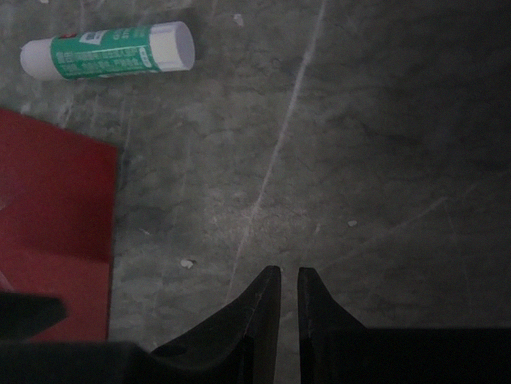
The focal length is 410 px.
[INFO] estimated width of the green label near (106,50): 0.7 in.
